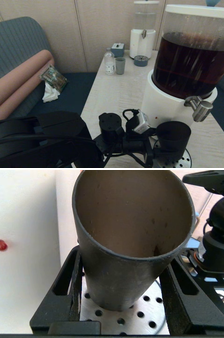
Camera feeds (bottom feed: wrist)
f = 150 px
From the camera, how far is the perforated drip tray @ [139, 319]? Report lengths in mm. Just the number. 167
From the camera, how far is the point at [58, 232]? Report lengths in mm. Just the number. 133
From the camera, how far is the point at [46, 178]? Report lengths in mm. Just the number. 104
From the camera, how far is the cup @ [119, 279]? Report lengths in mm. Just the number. 112
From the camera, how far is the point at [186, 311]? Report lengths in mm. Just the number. 92
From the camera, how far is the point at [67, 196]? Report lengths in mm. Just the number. 142
